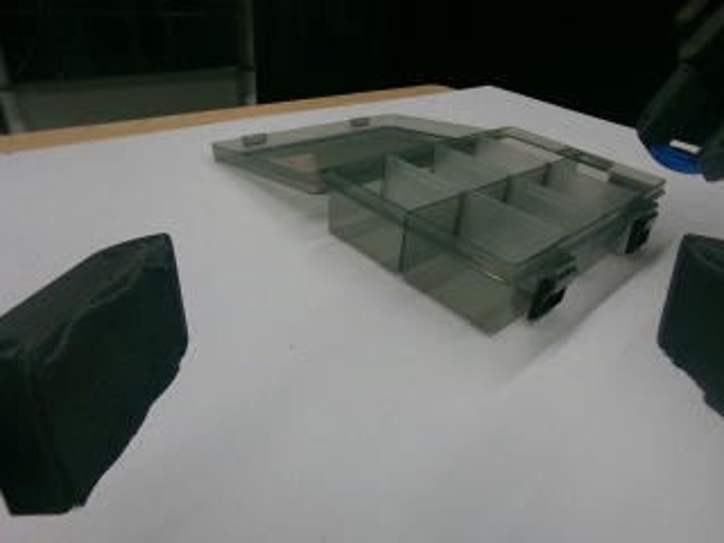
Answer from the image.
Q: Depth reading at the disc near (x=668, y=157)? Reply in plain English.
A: The camera is separated from the disc near (x=668, y=157) by 22.3 cm.
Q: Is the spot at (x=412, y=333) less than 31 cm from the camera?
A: yes
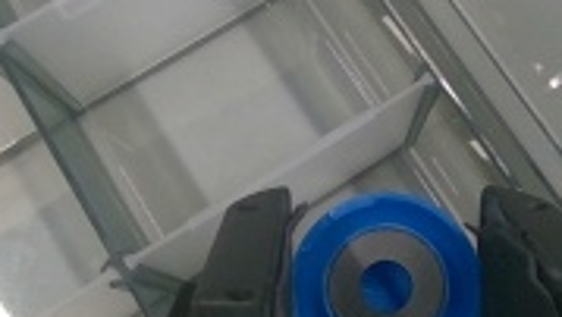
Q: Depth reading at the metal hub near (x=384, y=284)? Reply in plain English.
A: The camera is separated from the metal hub near (x=384, y=284) by 8.9 cm.
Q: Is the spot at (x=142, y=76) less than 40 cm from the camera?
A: yes
